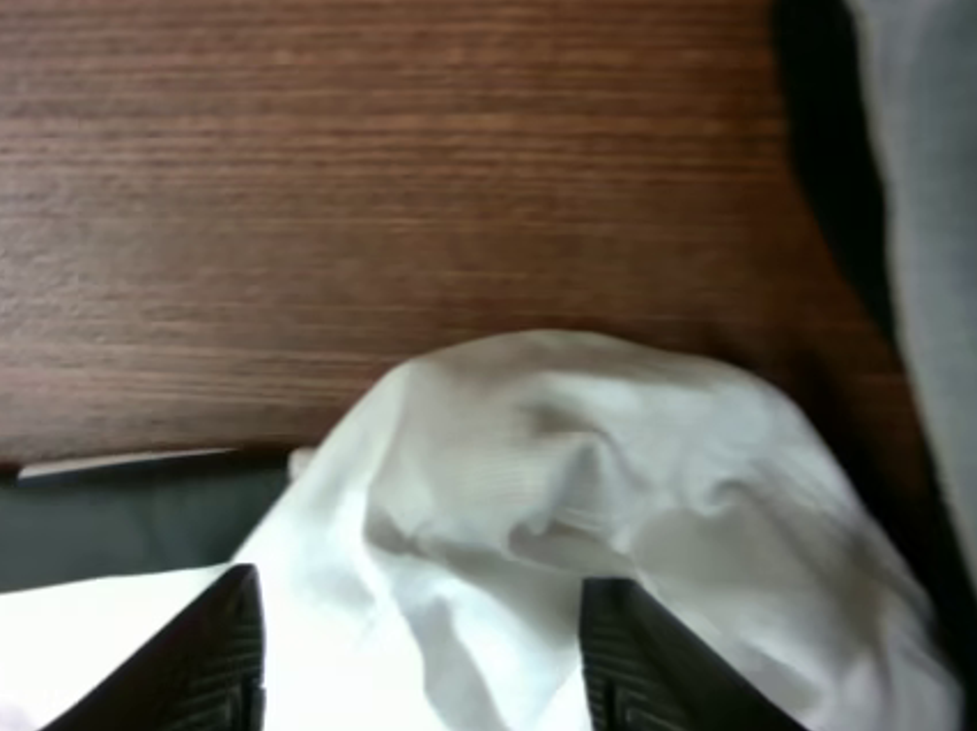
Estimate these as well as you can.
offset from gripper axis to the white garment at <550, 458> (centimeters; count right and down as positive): (1.8, -0.4)
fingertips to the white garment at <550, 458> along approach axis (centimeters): 2.7
